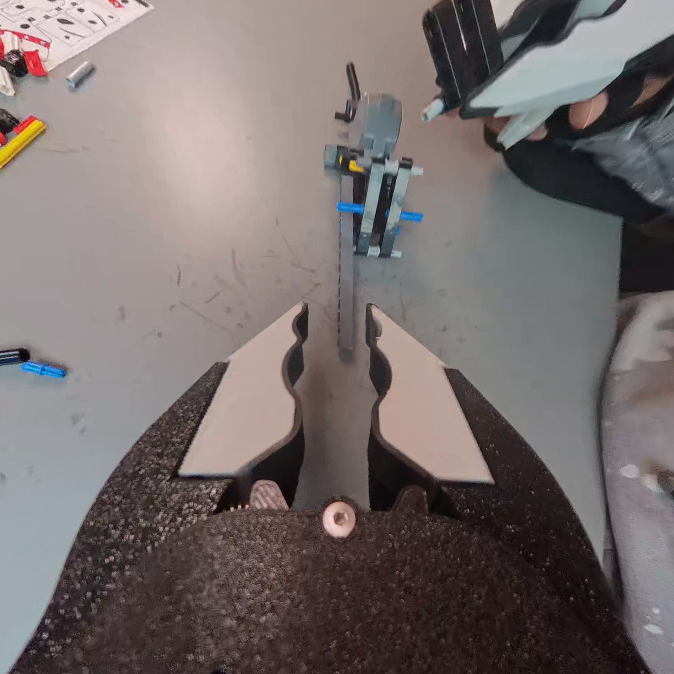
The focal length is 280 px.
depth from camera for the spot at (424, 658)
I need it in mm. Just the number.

38

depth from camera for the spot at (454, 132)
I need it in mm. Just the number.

260

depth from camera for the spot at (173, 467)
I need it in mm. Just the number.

64

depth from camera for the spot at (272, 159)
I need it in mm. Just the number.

208

